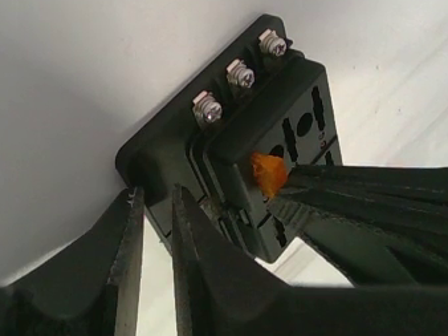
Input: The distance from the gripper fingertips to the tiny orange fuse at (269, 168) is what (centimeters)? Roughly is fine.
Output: 4cm
